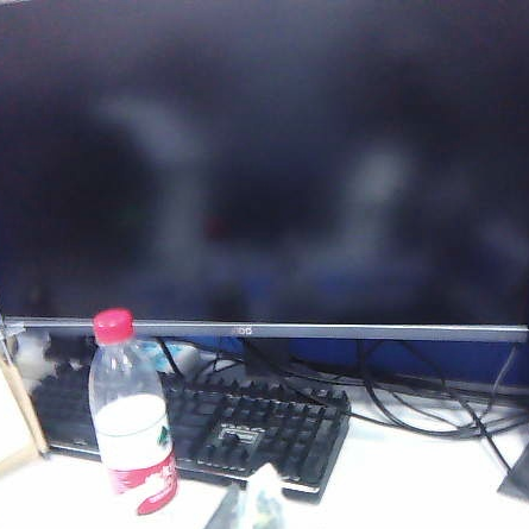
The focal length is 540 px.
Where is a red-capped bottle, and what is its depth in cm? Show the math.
Location: (128, 410)
Opposite edges: (107, 311), (150, 512)
Apparent size = sqrt((150 - 107)^2 + (512 - 311)^2) = 206 px
True size: about 19.5 cm
Distance from the camera = focal length * true size / apparent size = 540 * 19.5 / 206 = 51.1 cm
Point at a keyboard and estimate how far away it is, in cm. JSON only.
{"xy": [234, 424], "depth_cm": 61.7}
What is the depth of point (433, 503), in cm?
54.1
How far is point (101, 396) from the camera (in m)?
0.472
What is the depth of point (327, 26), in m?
0.485
